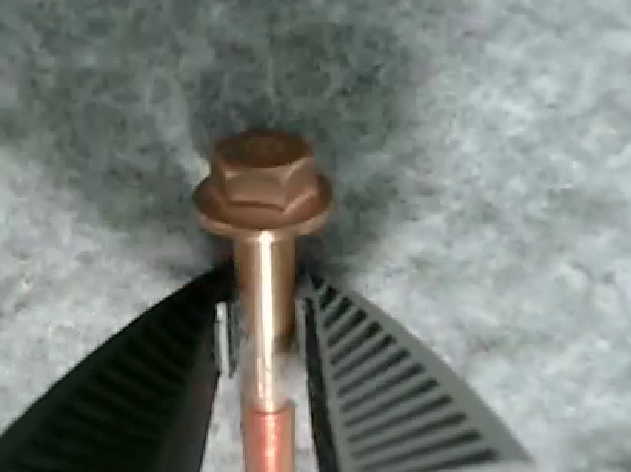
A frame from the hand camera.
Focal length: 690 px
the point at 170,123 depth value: 10.9 centimetres
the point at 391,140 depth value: 11.3 centimetres
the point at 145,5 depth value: 10.0 centimetres
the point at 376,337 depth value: 10.6 centimetres
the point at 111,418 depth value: 9.3 centimetres
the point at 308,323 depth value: 11.4 centimetres
